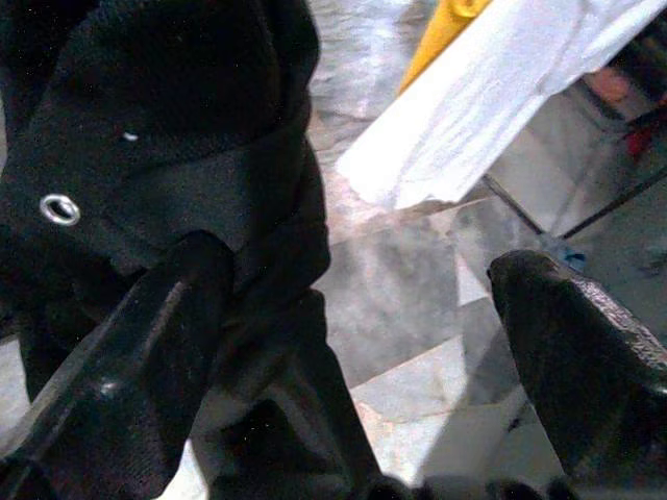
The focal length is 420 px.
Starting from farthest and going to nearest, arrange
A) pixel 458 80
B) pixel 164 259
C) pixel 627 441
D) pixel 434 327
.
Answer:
pixel 434 327 → pixel 458 80 → pixel 164 259 → pixel 627 441

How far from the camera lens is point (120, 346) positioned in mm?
62

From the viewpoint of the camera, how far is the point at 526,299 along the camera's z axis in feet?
0.284

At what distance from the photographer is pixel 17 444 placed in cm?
5.2

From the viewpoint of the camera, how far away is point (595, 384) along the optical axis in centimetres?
6.5

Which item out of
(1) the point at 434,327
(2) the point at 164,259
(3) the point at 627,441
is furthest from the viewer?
(1) the point at 434,327

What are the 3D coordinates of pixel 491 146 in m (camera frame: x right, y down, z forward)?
(0.274, -0.170, 0.732)

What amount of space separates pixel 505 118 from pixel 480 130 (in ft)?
0.135

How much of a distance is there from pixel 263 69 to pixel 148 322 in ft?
0.188

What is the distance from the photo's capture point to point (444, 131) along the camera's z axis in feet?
2.233

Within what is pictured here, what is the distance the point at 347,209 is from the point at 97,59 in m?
0.917

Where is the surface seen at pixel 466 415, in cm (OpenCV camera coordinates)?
(28.5, 36.6, 90.4)

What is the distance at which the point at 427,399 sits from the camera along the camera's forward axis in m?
0.892

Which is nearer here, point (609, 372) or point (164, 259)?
point (609, 372)

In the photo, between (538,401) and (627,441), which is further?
(538,401)

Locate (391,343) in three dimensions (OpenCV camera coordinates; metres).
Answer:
(0.125, 0.214, 0.914)

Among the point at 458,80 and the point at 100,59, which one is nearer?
the point at 100,59

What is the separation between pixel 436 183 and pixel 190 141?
768 mm

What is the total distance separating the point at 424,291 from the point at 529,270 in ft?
3.005

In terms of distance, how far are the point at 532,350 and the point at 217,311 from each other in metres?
0.065

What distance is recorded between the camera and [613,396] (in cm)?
6.2

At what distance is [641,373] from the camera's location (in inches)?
2.30

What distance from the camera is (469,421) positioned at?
90.1 cm
